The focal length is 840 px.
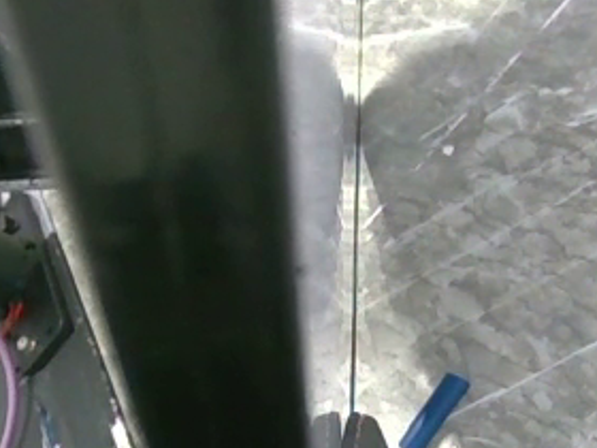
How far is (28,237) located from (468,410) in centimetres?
44.4

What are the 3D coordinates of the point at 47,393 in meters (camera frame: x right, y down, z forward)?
(-0.175, 0.120, 0.593)

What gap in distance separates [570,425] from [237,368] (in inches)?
11.72

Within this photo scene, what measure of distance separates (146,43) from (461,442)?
1.090ft

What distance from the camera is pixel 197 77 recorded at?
0.160 ft

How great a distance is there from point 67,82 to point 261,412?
0.03 metres

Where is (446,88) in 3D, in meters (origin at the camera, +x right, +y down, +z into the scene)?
(0.080, -0.072, 0.458)

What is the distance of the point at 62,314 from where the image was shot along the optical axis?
61.3 centimetres

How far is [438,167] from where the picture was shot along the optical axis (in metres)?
0.44

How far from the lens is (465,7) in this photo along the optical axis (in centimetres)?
47.6

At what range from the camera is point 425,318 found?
15.62 inches

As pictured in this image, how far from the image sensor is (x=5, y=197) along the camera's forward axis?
73.3cm

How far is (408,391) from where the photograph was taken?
1.263 feet

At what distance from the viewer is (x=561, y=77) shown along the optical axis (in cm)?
40.6

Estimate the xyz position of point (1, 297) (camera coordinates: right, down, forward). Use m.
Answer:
(-0.225, 0.057, 0.652)

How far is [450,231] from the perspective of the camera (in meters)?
0.41

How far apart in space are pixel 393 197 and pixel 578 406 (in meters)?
0.16

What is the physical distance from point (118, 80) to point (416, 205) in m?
0.39
